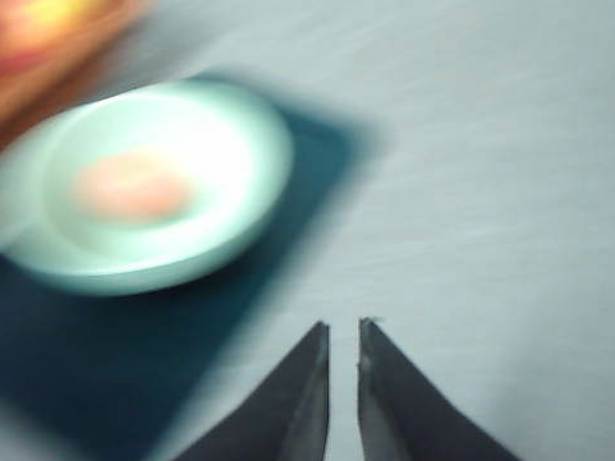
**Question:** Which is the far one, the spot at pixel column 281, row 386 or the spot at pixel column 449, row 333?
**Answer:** The spot at pixel column 449, row 333

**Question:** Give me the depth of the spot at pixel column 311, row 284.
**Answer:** About 13.9 inches

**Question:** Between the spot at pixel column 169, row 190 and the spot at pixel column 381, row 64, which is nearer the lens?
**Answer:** The spot at pixel column 169, row 190

